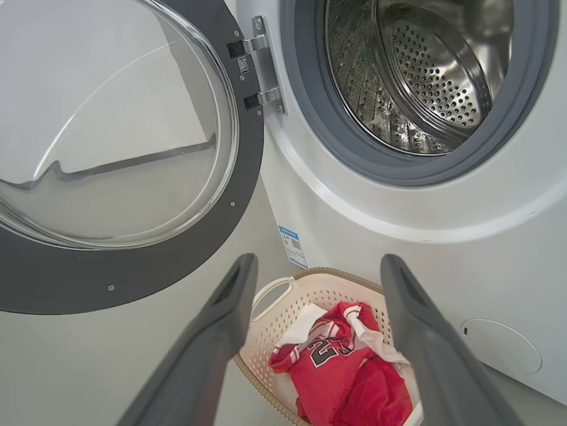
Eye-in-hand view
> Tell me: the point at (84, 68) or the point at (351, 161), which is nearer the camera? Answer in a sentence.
Depth-wise, of the point at (84, 68) and the point at (351, 161), the nearer is the point at (84, 68).
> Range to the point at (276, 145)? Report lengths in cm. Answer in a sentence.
From where the picture was taken, the point at (276, 145) is about 52.6 cm away.
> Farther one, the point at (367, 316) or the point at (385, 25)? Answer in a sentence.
As for the point at (367, 316) and the point at (385, 25), the farther away is the point at (385, 25).
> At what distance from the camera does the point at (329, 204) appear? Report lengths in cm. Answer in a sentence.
As far as I can tell, the point at (329, 204) is 49.9 cm from the camera.
